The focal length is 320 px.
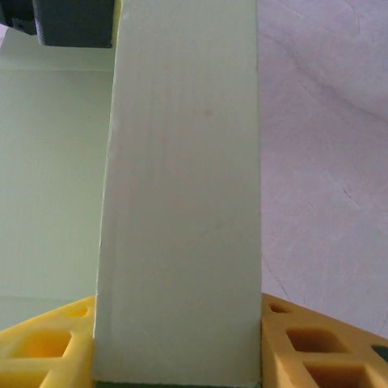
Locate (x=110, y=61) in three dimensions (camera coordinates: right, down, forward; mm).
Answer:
(-49, -78, 184)

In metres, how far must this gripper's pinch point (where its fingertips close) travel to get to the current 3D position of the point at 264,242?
0.161

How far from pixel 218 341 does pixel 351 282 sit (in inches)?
7.22

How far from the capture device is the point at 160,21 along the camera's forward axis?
0.084 m

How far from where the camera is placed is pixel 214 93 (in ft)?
0.269

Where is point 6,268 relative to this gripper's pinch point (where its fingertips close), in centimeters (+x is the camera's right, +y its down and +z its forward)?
(-9.2, 0.4, 6.5)

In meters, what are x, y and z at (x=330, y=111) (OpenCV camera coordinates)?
(0.118, -0.072, 0.284)

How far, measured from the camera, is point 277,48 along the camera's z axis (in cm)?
32.9

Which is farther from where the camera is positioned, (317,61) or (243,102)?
(317,61)

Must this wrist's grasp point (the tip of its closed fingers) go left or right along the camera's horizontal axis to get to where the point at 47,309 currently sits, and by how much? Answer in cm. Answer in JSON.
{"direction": "left", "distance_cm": 7.0}

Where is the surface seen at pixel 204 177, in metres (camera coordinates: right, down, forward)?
(0.002, -0.004, 0.076)

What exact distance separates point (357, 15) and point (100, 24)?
30.8 cm

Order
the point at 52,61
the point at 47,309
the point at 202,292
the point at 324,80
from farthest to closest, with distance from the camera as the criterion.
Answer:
the point at 324,80 > the point at 52,61 > the point at 47,309 > the point at 202,292

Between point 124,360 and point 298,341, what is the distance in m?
0.039

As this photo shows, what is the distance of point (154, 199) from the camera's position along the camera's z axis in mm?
74

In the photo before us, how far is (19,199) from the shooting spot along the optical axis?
0.541 feet

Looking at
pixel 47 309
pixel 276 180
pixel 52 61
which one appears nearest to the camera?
pixel 47 309

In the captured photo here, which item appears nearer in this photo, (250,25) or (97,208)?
(250,25)

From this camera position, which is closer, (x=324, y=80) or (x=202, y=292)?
(x=202, y=292)

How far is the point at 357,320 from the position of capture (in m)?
0.210

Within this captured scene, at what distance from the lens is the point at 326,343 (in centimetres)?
6.8

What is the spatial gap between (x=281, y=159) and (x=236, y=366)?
22.3 cm

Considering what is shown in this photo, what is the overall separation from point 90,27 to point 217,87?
0.078 metres

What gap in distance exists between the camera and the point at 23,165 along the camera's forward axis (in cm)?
16.7

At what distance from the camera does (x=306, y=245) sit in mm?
236

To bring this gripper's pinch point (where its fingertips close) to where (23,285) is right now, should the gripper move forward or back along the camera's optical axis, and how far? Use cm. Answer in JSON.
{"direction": "forward", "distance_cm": 6.5}
